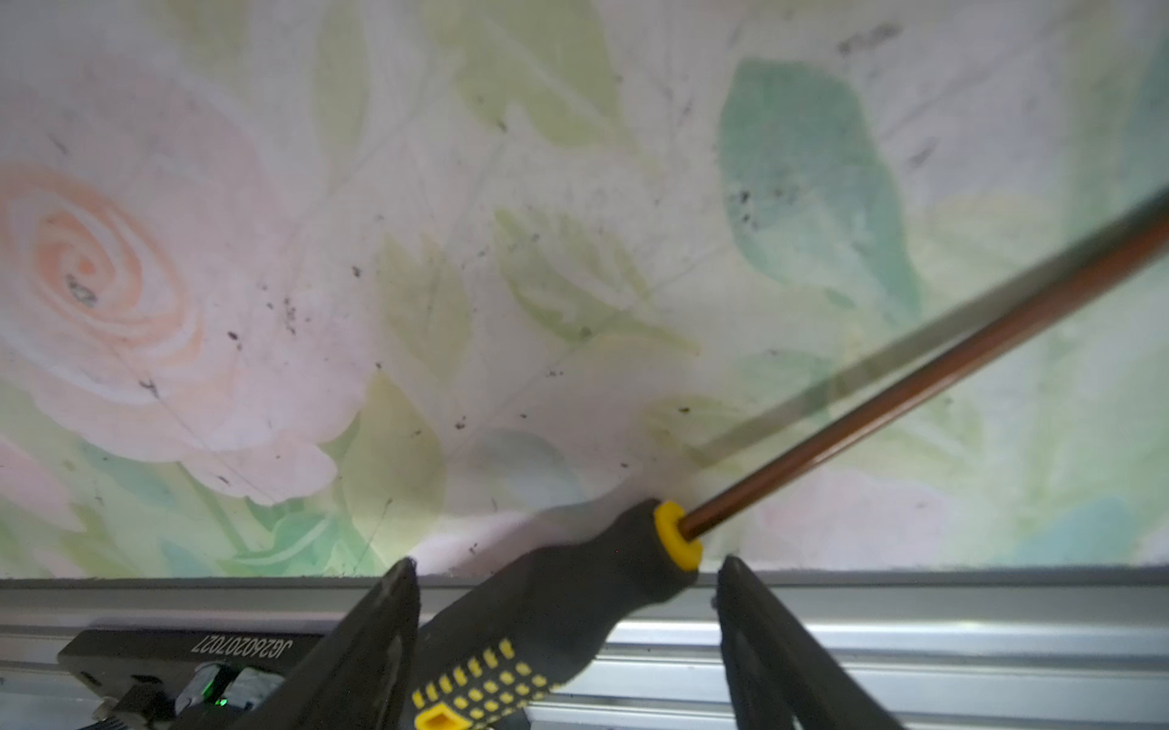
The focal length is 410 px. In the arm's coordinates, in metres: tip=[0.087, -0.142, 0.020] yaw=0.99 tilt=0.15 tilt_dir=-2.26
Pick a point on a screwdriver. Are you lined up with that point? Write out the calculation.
Screwdriver: pixel (517, 637)
Spot straight below the gripper: (575, 537)
Gap right in the image ≈ -0.012 m
Gap up in the image ≈ -0.015 m
Image right, in the arm's axes = (cos(yaw), sin(yaw)) = (cos(0.99), sin(0.99)) = (0.549, 0.836)
Image up, in the arm's axes = (-sin(yaw), cos(yaw)) = (-0.836, 0.549)
Move = gap right × image right + gap up × image up = -0.012 × (0.549, 0.836) + (-0.015) × (-0.836, 0.549) = (0.006, -0.018) m
Goal = tip + move = (0.087, -0.142) + (0.006, -0.018) = (0.093, -0.160) m
Length of the move = √(0.006² + (-0.018)²) = 0.019 m
Lined up (within 0.02 m)? 0.019 < 0.02, so yes
